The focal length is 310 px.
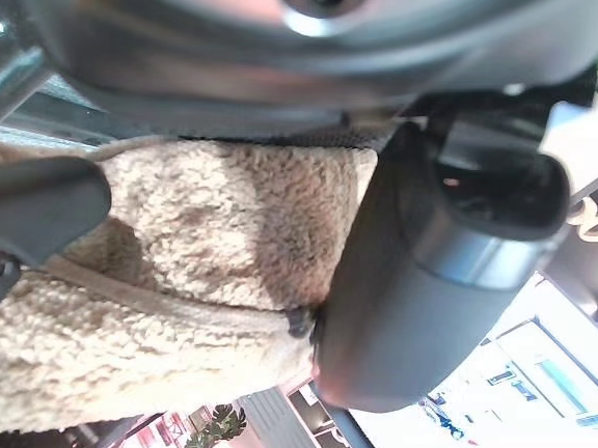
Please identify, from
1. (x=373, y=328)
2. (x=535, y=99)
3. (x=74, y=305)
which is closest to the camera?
(x=535, y=99)

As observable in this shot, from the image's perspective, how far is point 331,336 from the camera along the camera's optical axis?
0.09 m

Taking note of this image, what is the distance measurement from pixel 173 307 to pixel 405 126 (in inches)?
3.34

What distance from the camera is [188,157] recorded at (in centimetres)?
9.3

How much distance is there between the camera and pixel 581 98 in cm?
5.2

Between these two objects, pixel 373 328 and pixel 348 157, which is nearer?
pixel 373 328

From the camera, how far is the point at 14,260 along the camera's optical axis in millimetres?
77

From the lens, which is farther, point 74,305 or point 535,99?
point 74,305

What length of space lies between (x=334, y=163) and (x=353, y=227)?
0.04 m

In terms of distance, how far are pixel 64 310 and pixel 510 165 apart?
0.12 meters

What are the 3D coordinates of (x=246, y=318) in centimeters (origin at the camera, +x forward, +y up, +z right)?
(10.7, -3.3, -1.8)

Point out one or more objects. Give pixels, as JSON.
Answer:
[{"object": "cloth", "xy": [179, 272]}]

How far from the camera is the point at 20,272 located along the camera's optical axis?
0.258 feet

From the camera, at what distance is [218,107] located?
0.06 meters

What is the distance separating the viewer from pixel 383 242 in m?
0.07

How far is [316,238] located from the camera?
0.346 ft

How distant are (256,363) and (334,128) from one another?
0.08m

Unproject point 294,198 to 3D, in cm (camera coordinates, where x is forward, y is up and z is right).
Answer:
(10.1, 0.8, -0.1)
